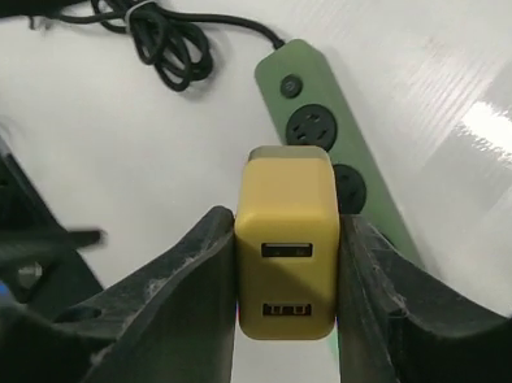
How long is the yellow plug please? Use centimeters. 5.5
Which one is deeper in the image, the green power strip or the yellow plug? green power strip
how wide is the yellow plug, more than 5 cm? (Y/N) N
